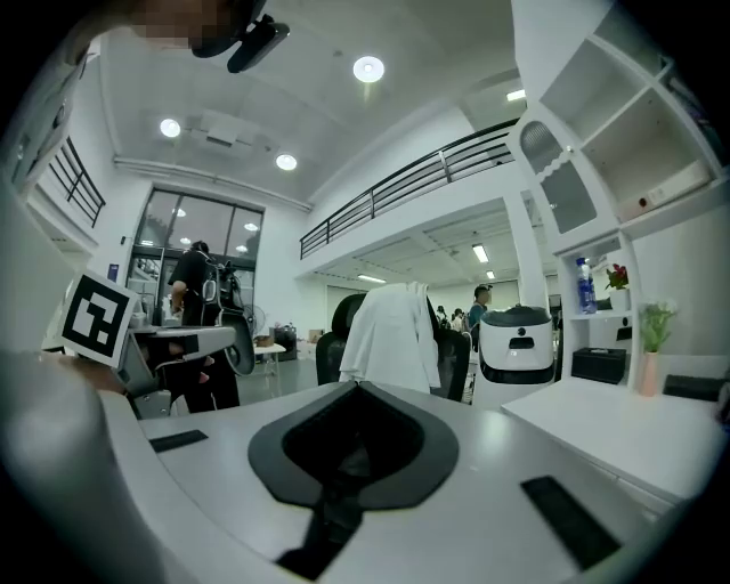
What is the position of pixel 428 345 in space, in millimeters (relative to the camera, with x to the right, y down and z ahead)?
(167, 135, 424)

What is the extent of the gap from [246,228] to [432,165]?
4450 mm

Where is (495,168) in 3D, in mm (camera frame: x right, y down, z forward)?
(1648, -1571, 1563)

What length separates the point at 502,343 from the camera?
3.015 feet

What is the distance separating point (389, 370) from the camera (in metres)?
0.424

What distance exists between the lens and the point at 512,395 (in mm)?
789

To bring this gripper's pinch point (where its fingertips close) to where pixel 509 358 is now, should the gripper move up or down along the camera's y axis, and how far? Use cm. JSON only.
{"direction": "down", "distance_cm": 36.6}

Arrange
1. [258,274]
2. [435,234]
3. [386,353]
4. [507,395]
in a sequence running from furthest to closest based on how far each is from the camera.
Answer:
[258,274], [435,234], [507,395], [386,353]

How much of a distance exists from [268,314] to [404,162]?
446.3 cm

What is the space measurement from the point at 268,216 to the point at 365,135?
10.507 feet

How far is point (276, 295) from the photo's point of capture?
13.459ft

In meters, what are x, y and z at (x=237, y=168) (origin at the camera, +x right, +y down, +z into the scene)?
(-3.113, -3.086, 3.117)

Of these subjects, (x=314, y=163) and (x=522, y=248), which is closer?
(x=522, y=248)

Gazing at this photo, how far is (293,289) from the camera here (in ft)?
14.644

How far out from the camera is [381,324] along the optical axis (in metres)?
0.480

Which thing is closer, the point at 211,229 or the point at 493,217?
the point at 493,217

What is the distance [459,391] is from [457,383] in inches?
0.90

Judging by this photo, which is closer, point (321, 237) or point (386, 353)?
point (386, 353)

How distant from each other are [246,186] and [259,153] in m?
1.055

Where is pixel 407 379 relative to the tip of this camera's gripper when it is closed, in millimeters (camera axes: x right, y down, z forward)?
(115, 160, 288)

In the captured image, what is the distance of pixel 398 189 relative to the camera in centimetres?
268.4

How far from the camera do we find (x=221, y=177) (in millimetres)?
2838

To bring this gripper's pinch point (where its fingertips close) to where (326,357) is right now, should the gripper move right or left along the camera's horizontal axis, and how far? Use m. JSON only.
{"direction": "left", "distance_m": 0.127}

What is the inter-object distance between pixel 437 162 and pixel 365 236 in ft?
5.719

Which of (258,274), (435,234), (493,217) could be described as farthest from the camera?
(258,274)

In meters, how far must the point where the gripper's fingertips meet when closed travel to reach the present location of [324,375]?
0.535

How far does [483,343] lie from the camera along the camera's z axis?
3.529 ft
